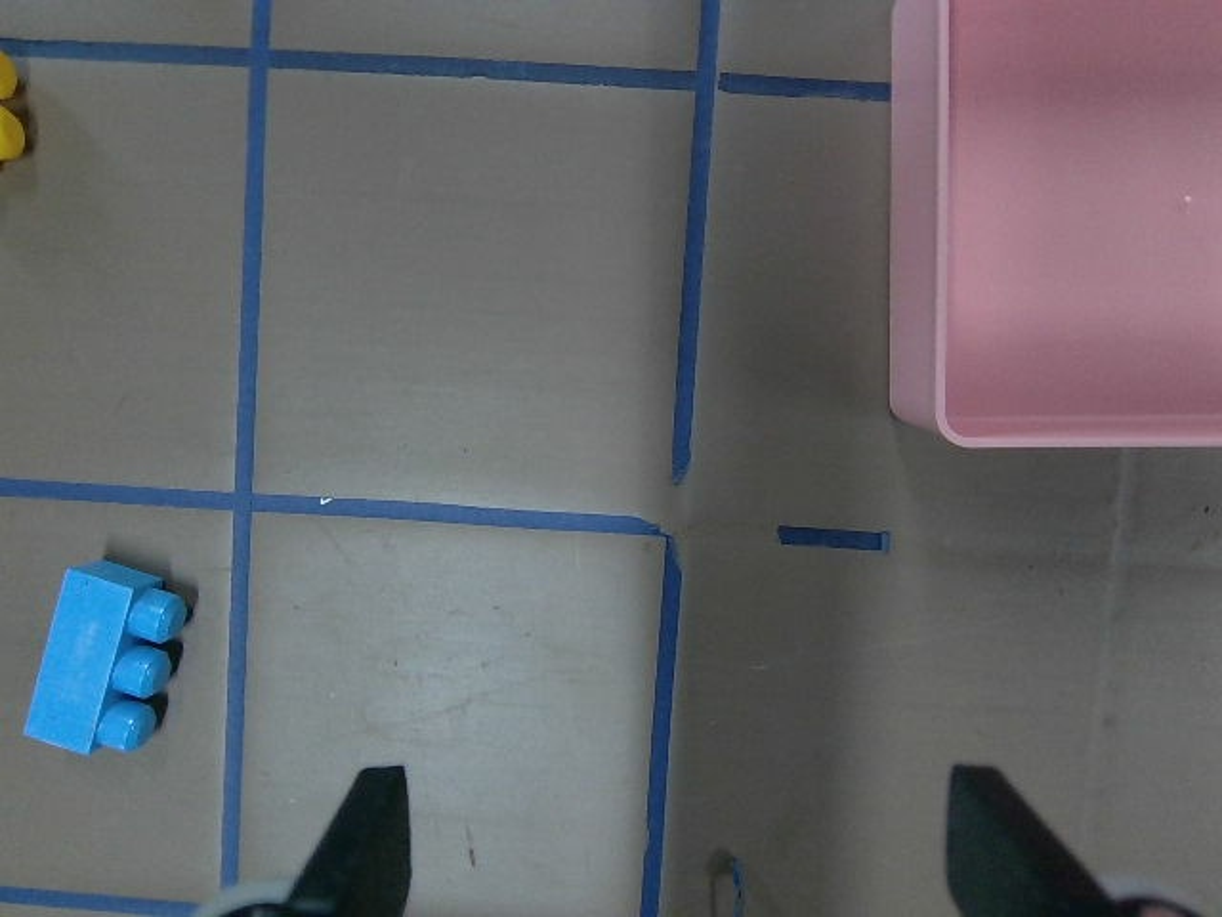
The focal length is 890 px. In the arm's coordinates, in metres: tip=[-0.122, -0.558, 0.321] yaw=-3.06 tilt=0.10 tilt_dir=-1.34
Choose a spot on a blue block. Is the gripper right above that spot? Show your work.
Blue block: at (104, 663)
Going straight down, the gripper lands at: (652, 556)
Error right in the image: about -0.291 m
Error up in the image: about -0.049 m
Image right, in the arm's axes = (cos(yaw), sin(yaw)) = (cos(-3.06), sin(-3.06)) = (-0.997, -0.082)
Image up, in the arm's axes = (-sin(yaw), cos(yaw)) = (0.082, -0.997)
Move = error right * image right + error up * image up = -0.291 * (-0.997, -0.082) + (-0.049) * (0.082, -0.997) = (0.286, 0.073) m
New position = tip + move = (-0.122, -0.558) + (0.286, 0.073) = (0.164, -0.485) m
Distance to move = sqrt(0.286^2 + 0.073^2) = 0.295 m
Lined up (within 0.02 m)? 0.295 >= 0.02, so no
